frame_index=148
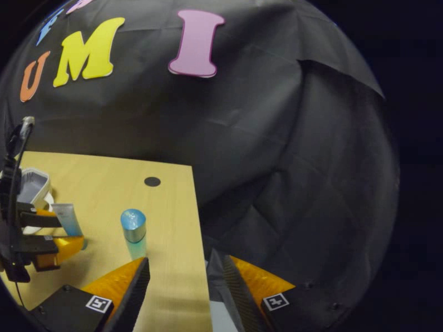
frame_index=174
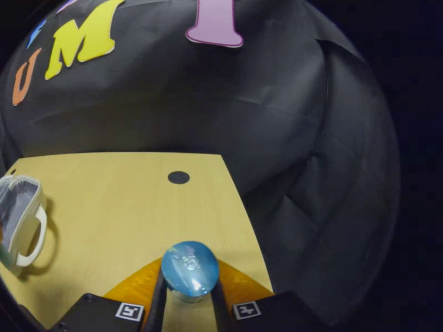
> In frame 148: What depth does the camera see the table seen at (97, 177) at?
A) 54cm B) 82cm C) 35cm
A
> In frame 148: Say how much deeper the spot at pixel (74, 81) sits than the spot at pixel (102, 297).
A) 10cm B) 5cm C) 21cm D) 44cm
D
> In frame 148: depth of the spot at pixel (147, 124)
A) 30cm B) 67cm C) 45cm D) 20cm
B
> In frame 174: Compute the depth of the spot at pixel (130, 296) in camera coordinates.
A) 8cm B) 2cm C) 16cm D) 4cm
A
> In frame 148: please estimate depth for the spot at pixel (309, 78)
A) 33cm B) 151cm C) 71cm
C
